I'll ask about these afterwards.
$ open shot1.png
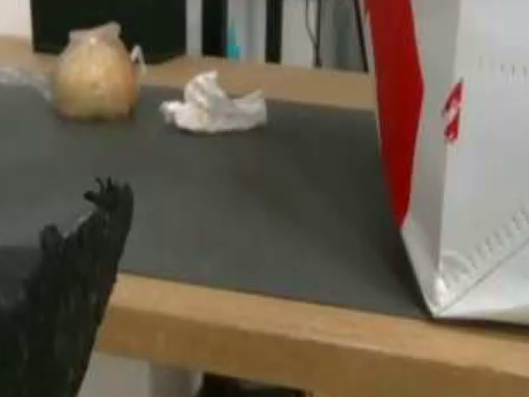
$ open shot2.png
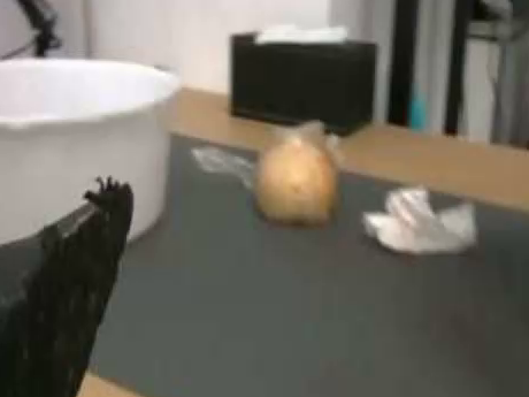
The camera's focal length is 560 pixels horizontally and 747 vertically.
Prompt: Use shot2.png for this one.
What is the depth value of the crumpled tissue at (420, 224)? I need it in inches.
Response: about 18.6 inches

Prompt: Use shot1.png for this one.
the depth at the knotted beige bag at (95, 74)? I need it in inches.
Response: about 21.8 inches

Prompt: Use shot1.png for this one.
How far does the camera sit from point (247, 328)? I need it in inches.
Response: about 10.4 inches

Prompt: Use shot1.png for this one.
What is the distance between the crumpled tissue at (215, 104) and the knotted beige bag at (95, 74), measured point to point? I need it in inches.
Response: about 4.7 inches

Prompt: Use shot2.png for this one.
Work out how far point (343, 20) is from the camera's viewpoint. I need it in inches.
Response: about 40.0 inches

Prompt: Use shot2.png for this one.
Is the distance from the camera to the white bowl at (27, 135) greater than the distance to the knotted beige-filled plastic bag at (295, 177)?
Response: no

